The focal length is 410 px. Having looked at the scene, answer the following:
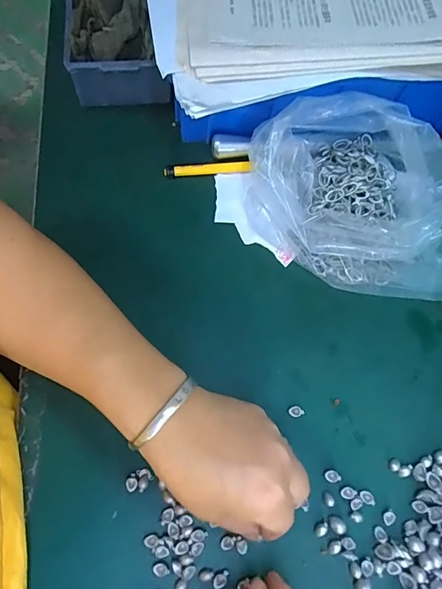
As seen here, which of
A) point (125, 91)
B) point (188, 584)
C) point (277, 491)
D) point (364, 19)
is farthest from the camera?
point (125, 91)

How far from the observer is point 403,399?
335 mm

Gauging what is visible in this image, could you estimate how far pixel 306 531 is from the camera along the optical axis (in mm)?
296

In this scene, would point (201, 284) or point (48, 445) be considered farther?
point (201, 284)

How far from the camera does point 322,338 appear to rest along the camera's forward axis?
34.4 centimetres

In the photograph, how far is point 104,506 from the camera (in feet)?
0.94

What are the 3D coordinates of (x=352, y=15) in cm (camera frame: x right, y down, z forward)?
(9.6, -20.4, 30.4)

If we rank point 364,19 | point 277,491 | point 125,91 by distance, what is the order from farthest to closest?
point 125,91 → point 364,19 → point 277,491

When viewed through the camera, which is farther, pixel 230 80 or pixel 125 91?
pixel 125 91

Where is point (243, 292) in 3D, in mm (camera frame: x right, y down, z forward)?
(19, -2, 350)

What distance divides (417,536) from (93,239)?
1.105ft

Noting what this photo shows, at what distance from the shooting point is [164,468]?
0.762 ft

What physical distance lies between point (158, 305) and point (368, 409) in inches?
7.36

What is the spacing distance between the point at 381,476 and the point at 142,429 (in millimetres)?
189

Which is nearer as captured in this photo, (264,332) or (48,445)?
(48,445)

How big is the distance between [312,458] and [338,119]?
0.27m

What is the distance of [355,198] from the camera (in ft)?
1.14

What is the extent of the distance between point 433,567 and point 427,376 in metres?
0.13

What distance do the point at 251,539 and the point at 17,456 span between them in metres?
0.17

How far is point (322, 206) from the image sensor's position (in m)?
0.35

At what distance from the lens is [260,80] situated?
0.29 meters

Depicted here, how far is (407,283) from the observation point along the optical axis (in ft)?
1.18

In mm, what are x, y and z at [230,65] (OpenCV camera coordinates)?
(6, -162, 290)
